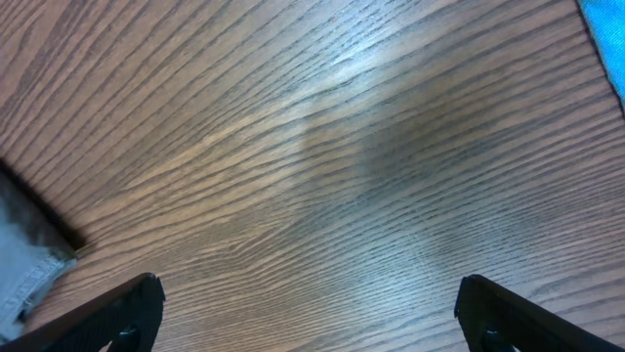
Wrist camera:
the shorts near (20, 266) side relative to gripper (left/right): left
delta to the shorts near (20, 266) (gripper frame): left: 236 mm, down: 103 mm and forward: 128 mm
